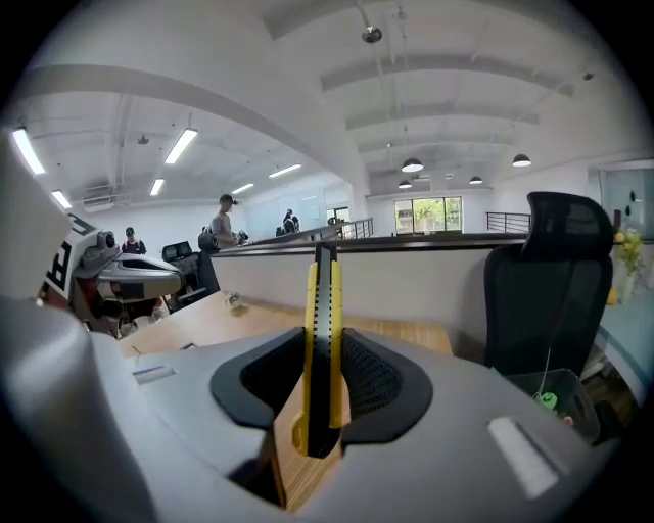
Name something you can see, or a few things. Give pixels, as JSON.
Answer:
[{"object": "utility knife", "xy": [321, 306]}]

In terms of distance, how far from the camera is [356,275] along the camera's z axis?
50.7 cm

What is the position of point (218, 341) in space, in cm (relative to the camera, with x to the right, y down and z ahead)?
(-39.5, 30.9, 45.7)

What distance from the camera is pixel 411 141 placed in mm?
3989

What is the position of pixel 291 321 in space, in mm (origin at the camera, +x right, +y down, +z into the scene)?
(-133, 246, 563)

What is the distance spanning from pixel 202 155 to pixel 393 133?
5.773 meters

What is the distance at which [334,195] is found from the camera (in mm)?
5319

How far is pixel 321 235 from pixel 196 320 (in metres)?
2.122

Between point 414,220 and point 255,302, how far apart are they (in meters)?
6.723

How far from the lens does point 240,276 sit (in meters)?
0.791

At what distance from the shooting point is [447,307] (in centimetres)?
40.4

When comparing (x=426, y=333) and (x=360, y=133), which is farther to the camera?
(x=360, y=133)

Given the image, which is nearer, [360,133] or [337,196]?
[360,133]

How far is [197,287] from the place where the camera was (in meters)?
1.536

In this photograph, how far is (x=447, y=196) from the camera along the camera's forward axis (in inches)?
201.75

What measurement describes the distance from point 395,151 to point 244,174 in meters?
6.010

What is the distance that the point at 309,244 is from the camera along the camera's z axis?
648 mm

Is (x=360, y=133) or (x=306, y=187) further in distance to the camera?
(x=306, y=187)
